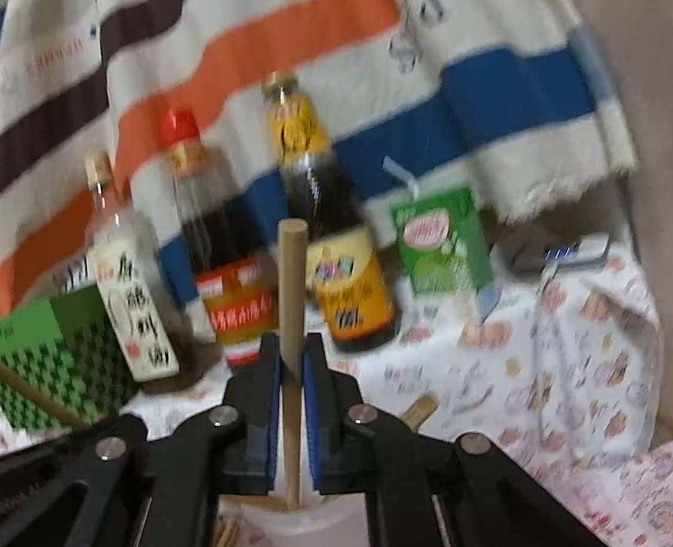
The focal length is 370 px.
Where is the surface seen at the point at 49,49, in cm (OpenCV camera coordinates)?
(-34.5, -27.5, 28.1)

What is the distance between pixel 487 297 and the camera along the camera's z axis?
0.933ft

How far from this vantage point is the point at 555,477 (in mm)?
226

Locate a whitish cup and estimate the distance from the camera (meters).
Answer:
(334, 518), 0.185 meters

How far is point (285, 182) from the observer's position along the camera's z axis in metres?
0.293

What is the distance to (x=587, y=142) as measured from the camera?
0.784 feet

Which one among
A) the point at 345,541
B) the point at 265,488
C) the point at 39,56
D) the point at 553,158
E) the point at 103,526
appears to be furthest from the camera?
the point at 39,56

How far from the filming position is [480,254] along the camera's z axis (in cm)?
28.1

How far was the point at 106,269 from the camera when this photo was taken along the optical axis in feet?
0.981

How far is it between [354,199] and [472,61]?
5.65 inches

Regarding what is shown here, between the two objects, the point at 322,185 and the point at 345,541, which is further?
the point at 322,185

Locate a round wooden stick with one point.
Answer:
(292, 276)

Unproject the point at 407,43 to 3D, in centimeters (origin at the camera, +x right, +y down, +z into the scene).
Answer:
(7.3, -21.0, 28.8)

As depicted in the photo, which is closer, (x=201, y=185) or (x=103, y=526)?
(x=103, y=526)

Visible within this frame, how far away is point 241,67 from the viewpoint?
286mm

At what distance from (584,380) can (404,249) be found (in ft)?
0.700

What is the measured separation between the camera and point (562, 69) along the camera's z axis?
0.231 metres

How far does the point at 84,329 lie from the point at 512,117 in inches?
15.91

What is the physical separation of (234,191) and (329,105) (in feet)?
0.389
